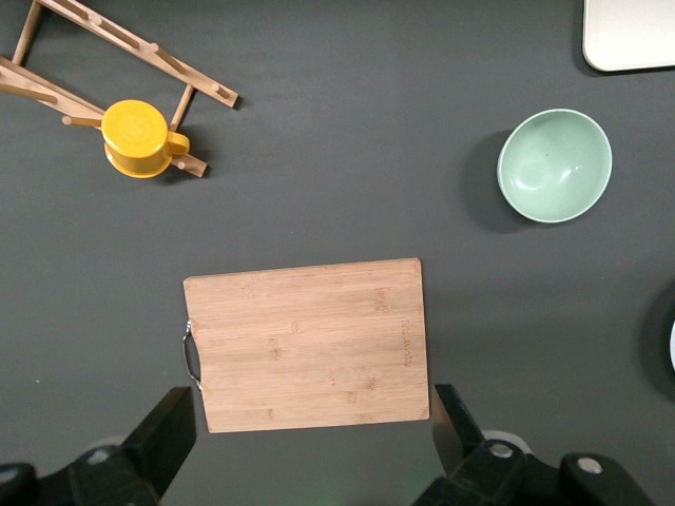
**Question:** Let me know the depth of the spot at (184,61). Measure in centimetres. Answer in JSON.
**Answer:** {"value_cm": 53.0}

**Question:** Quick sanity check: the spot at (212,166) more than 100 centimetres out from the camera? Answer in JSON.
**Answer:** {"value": false}

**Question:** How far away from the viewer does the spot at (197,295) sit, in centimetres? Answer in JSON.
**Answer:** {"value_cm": 57.2}

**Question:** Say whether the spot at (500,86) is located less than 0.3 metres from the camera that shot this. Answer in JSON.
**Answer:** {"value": false}

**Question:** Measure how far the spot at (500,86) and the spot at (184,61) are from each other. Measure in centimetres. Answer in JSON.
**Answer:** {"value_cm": 41.2}

